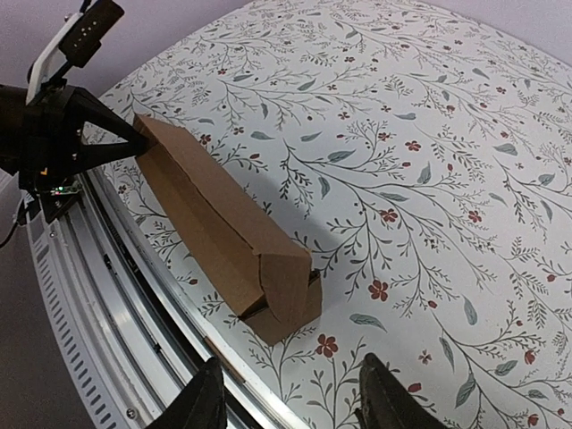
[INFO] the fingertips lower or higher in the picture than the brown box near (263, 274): lower
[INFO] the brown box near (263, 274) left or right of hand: left
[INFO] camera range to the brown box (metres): 0.15
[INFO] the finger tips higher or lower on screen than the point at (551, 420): higher
